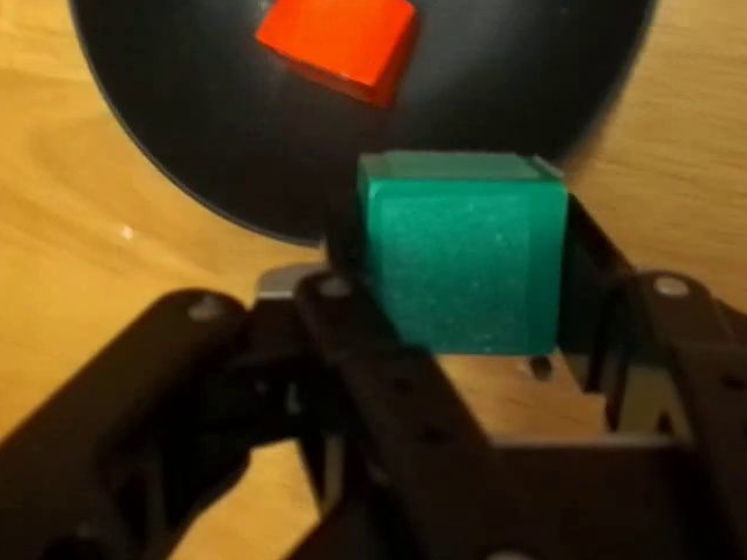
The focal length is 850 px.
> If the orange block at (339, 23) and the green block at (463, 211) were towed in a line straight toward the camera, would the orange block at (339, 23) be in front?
no
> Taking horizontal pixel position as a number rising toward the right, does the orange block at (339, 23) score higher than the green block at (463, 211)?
no
